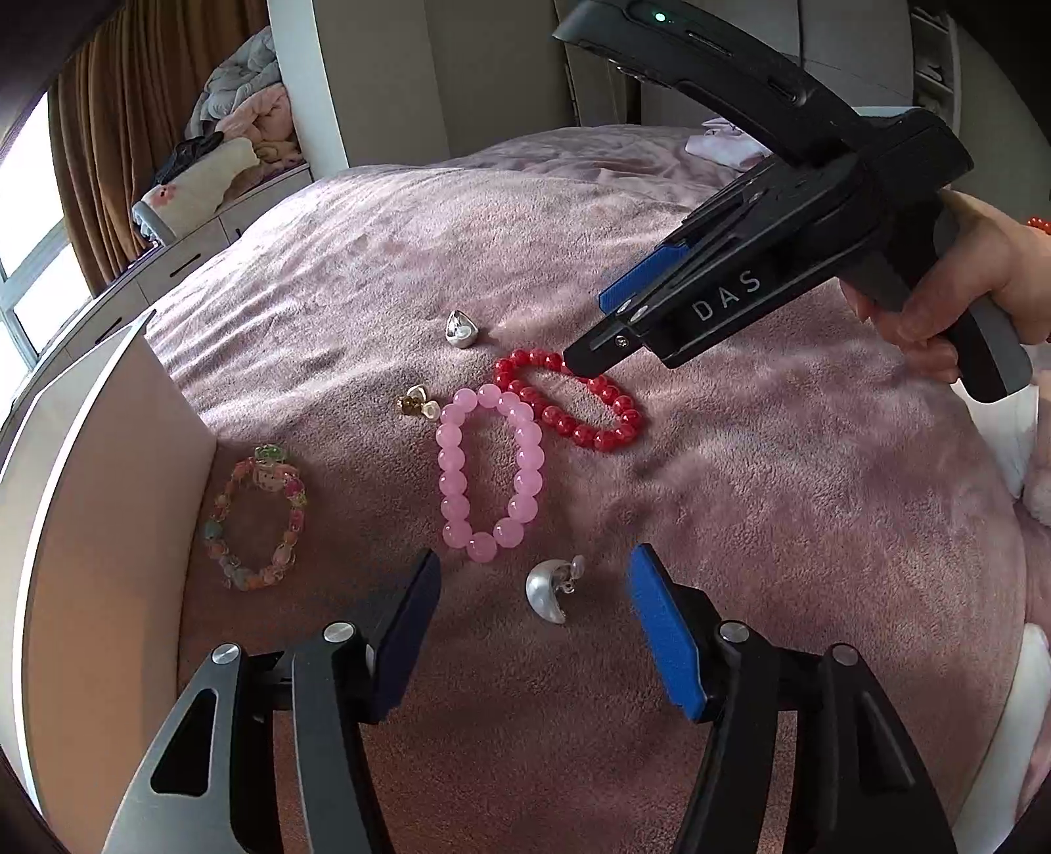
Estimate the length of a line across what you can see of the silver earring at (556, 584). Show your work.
True size ≈ 1.8 cm
Edge pixels: (528, 574), (573, 591)
Size in the image = √((573 − 528)² + (591 − 574)²) = 48 px
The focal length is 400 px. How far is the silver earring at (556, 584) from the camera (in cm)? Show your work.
Distance = focal length × true size / size in the image = 400 × 1.8 / 48 = 15.0 cm
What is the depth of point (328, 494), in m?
0.173
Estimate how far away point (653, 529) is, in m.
0.157
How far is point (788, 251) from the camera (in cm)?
7.6
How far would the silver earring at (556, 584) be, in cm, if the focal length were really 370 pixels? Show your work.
Distance = focal length × true size / size in the image = 370 × 1.8 / 48 = 13.9 cm
